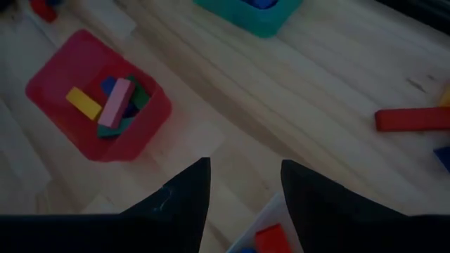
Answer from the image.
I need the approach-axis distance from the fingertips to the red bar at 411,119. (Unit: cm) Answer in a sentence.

The remaining forward travel before the fingers are even with the red bar at 411,119 is 15.5 centimeters.

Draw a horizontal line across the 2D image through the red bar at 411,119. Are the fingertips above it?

No.

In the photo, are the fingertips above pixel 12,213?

Yes.

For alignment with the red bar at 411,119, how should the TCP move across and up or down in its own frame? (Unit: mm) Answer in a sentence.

The gripper should go 204 millimeters to the right and 27 millimeters down.

